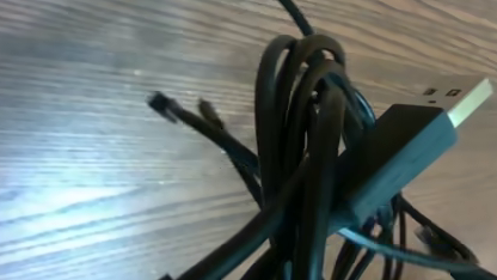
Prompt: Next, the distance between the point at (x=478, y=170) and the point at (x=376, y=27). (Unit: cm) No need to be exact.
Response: Approximately 26 cm.

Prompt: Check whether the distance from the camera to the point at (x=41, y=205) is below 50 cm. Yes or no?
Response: Yes.

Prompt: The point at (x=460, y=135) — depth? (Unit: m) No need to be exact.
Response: Approximately 0.38 m.

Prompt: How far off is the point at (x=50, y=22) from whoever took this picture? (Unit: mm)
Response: Approximately 211 mm.

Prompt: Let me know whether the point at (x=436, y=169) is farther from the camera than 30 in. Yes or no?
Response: No.

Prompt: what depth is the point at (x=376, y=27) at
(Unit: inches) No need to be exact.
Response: Approximately 11 in.

